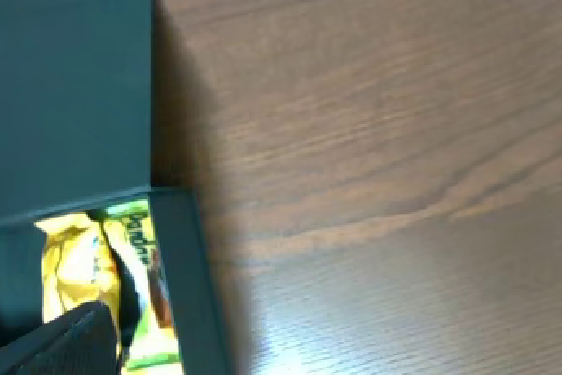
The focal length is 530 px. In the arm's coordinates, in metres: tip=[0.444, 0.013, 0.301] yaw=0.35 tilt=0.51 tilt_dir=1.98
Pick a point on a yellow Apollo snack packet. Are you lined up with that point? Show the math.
Yellow Apollo snack packet: at (80, 273)
Spot straight below the gripper: (363, 225)
Gap right in the picture ≈ -0.198 m
Gap up in the picture ≈ -0.033 m
Picture right, in the arm's axes = (cos(yaw), sin(yaw)) = (cos(0.35), sin(0.35)) = (0.939, 0.343)
Picture up, in the arm's axes = (-sin(yaw), cos(yaw)) = (-0.343, 0.939)
Move = gap right · picture right + gap up · picture up = -0.198 · (0.939, 0.343) + (-0.033) · (-0.343, 0.939) = (-0.175, -0.099) m
New position = tip + move = (0.444, 0.013) + (-0.175, -0.099) = (0.269, -0.086) m
Length of the move = √((-0.175)² + (-0.099)²) = 0.201 m
Lined up (within 0.02 m)? 0.201 ≥ 0.02, so no
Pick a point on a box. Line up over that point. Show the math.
Box: at (15, 147)
Spot straight below the gripper: (363, 225)
Gap right in the picture ≈ -0.235 m
Gap up in the picture ≈ 0.054 m
Picture right, in the arm's axes = (cos(yaw), sin(yaw)) = (cos(0.35), sin(0.35)) = (0.939, 0.343)
Picture up, in the arm's axes = (-sin(yaw), cos(yaw)) = (-0.343, 0.939)
Move = gap right · picture right + gap up · picture up = -0.235 · (0.939, 0.343) + 0.054 · (-0.343, 0.939) = (-0.239, -0.030) m
New position = tip + move = (0.444, 0.013) + (-0.239, -0.030) = (0.205, -0.017) m
Length of the move = √((-0.239)² + (-0.030)²) = 0.241 m
Lined up to begin with (within 0.02 m)? 0.241 ≥ 0.02, so no
